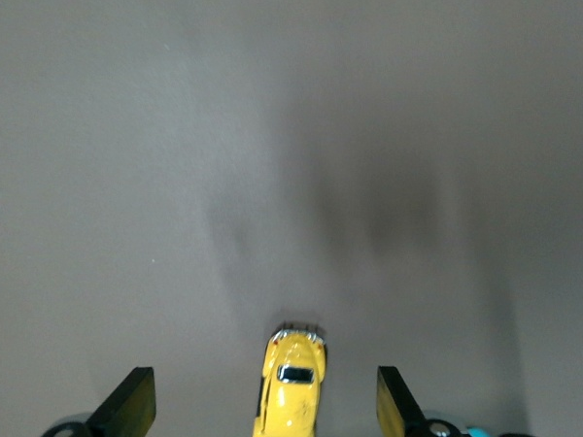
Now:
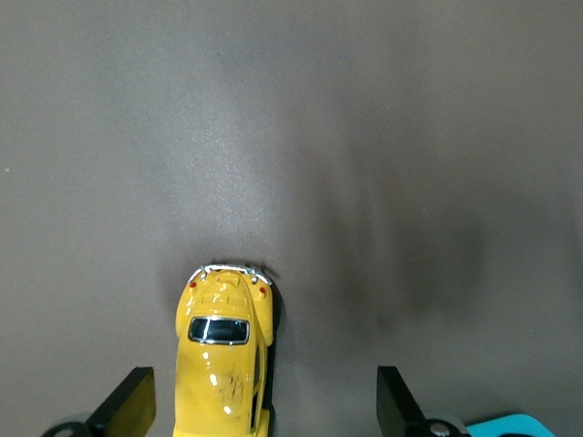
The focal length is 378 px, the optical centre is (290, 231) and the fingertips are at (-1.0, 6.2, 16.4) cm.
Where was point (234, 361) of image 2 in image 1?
[305, 394]
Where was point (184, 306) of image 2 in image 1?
[273, 355]
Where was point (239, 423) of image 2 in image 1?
[305, 432]
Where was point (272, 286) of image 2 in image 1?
[325, 344]
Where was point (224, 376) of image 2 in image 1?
[299, 403]
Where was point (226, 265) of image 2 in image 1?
[295, 326]
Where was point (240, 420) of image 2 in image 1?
[306, 430]
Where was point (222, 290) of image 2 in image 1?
[295, 348]
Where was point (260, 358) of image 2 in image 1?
[317, 391]
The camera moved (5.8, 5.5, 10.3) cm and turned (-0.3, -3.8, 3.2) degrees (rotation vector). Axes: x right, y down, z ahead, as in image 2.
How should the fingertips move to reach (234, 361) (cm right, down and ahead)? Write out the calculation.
Same point in image 1: (305, 394)
Lens distortion: small
With the camera's turn undone = (305, 394) rotated by (0.3, 3.8, -3.2) degrees = (339, 391)
Disparity in x = 339 - 234 = 105 px
Pixels from centre = 339 - 290 = 49 px
Depth = (focal length * move right - pixels from centre * move ahead) / disparity = (378 * 5.8 - 49 * 10.3) / 105 = (2192.4 - 504.7) / 105 = 1687.7 / 105 = 16.1 cm
Right of the camera = (x - centre x) * depth / focal length = (234 - 290) * 16.1 / 378 = -2.4 cm
Down from the camera = (y - centre y) * depth / focal length = (361 - 231) * 16.1 / 378 = 5.5 cm
From the fingertips = (right, down, depth) - fingertips = (-2.4, 5.5, 16.1) - (-1.0, 6.2, 16.4) = (-1.4, -0.7, -0.3) cm
Would the fingertips close on that exact spot? yes
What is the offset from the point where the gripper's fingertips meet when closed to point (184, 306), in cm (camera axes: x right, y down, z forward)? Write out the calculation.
Same point in image 1: (273, 355)
Lens distortion: small
With the camera's turn undone = (273, 355) rotated by (0.3, 3.8, -3.2) degrees = (305, 353)
Disparity in x = 305 - 184 = 121 px
Pixels from centre = 305 - 290 = 15 px
Depth = (focal length * move right - pixels from centre * move ahead) / disparity = (378 * 5.8 - 15 * 10.3) / 121 = (2192.4 - 154.5) / 121 = 2037.9 / 121 = 16.8 cm
Right of the camera = (x - centre x) * depth / focal length = (184 - 290) * 16.8 / 378 = -4.7 cm
Down from the camera = (y - centre y) * depth / focal length = (306 - 231) * 16.8 / 378 = 3.3 cm
From the fingertips = (right, down, depth) - fingertips = (-4.7, 3.3, 16.8) - (-1.0, 6.2, 16.4) = (-3.7, -2.9, 0.4) cm
Would the fingertips close on that exact spot? no
